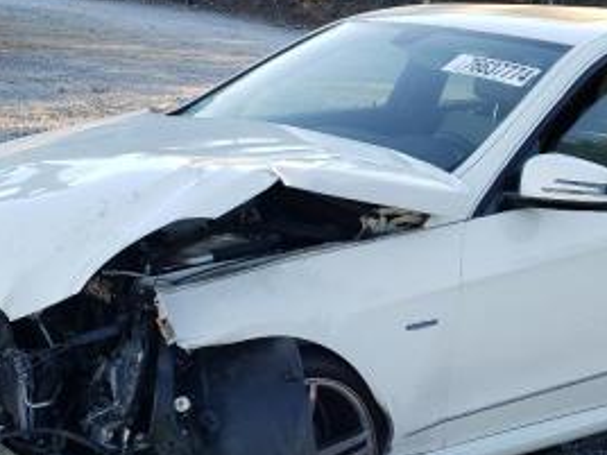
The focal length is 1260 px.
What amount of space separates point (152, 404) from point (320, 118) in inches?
63.0

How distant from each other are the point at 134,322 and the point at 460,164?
4.10ft

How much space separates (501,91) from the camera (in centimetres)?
426

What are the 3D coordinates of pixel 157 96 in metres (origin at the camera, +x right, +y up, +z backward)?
(-1.71, 1.53, -14.93)

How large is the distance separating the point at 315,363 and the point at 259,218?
1.55 ft

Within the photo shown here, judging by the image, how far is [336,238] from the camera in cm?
368

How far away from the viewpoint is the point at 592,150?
14.0ft

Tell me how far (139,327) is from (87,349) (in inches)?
7.9

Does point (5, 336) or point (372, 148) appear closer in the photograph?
point (5, 336)

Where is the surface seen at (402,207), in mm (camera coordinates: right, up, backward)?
(283, 57, -3628)

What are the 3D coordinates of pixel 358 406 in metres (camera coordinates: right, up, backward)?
(0.16, -0.52, -3.65)

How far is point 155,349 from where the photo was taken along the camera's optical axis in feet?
10.7

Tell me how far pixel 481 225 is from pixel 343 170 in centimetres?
56

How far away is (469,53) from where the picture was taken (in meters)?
4.57

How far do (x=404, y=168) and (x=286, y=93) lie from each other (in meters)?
1.10

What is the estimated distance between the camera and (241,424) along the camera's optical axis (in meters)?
3.25

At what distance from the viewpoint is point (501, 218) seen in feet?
12.8

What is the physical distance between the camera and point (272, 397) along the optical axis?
10.8 ft

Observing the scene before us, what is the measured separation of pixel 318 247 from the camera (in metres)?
3.60
